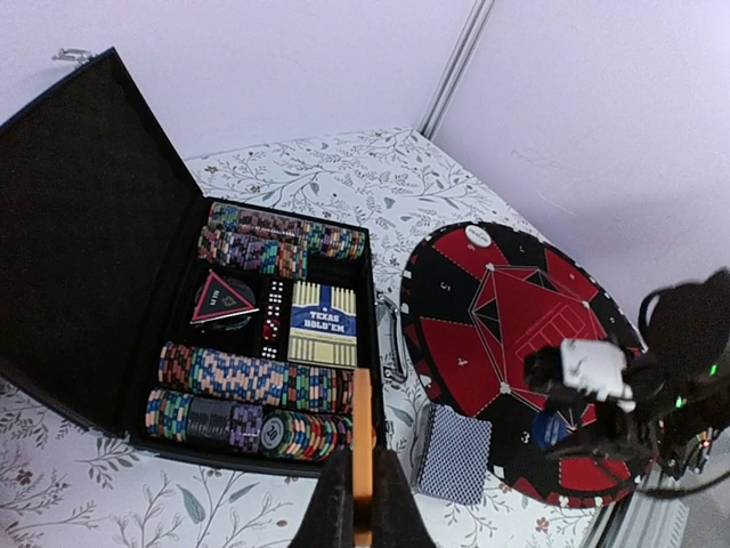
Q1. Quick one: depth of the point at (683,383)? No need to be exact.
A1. 212mm

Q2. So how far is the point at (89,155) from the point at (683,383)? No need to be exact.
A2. 503mm

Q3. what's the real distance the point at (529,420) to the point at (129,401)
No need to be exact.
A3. 402mm

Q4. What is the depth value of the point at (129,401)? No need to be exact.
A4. 245mm

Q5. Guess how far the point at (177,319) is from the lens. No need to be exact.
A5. 322mm

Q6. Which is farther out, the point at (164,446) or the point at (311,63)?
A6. the point at (311,63)

